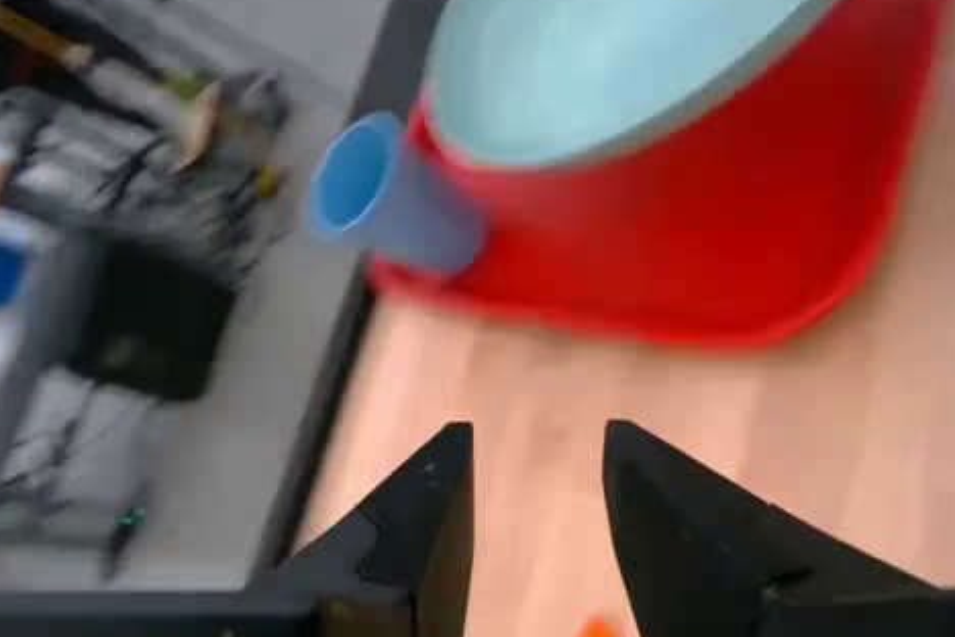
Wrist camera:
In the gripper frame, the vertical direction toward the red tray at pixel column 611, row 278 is down.
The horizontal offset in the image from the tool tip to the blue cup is 6.3 centimetres to the left.
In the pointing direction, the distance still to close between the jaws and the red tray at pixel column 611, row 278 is 27.5 centimetres.
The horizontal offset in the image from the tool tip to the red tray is 6.5 centimetres to the right.
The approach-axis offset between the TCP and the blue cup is 28.6 centimetres.
